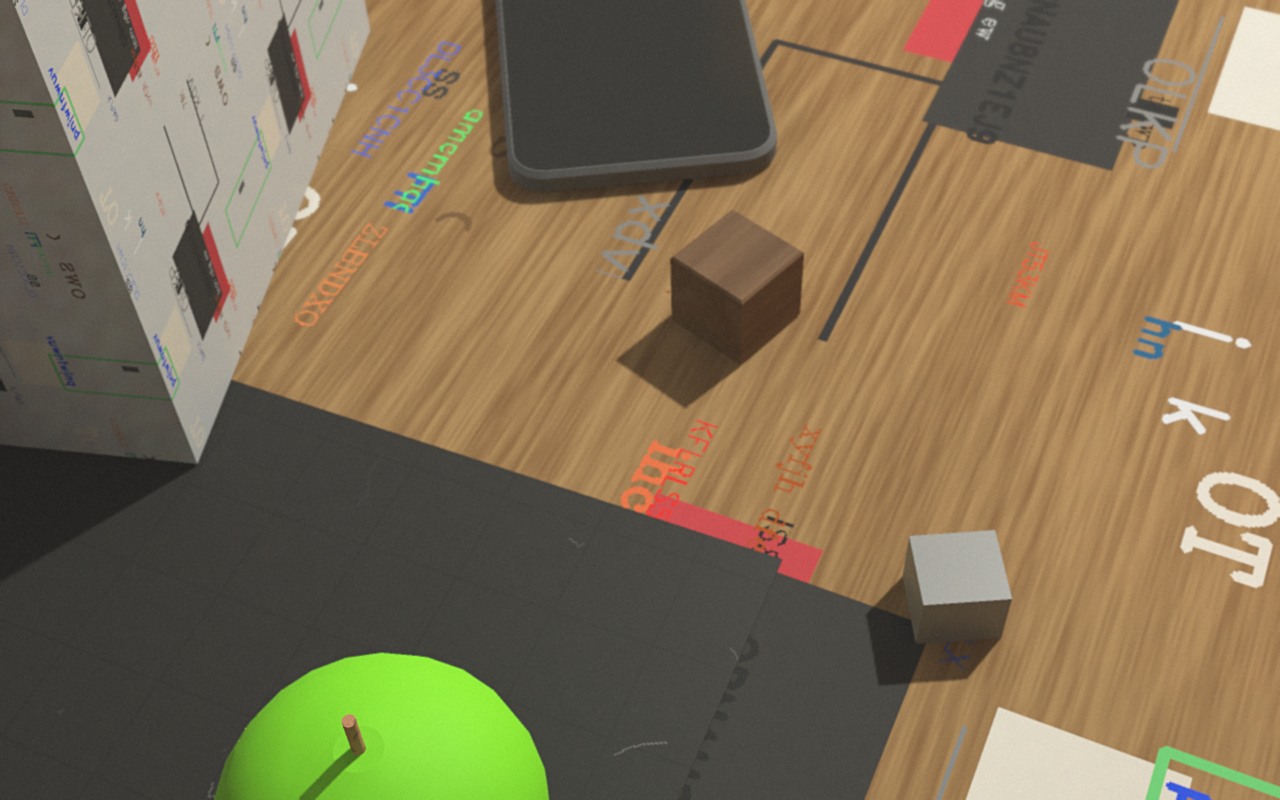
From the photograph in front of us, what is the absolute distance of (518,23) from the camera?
1.609 ft

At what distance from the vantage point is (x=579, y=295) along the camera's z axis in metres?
0.43

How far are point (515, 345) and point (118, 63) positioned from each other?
0.415ft

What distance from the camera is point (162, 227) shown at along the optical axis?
14.22 inches

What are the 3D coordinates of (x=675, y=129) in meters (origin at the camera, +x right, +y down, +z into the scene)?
(0.010, -0.077, 0.457)

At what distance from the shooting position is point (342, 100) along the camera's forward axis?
1.583 feet

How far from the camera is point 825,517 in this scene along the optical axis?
1.246ft

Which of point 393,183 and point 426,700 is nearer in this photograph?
point 426,700

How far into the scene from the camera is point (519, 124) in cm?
46.1

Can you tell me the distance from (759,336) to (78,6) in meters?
0.18

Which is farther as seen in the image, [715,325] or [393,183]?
[393,183]

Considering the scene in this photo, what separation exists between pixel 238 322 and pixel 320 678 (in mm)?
144

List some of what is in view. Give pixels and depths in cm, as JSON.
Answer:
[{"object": "cube", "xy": [736, 286], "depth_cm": 39.6}]

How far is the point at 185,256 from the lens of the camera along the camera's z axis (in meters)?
0.38

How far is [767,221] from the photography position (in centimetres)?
44.4

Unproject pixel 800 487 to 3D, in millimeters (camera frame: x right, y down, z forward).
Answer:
(38, 21, 386)

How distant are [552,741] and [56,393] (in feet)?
0.48

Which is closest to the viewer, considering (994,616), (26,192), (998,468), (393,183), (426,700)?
(426,700)
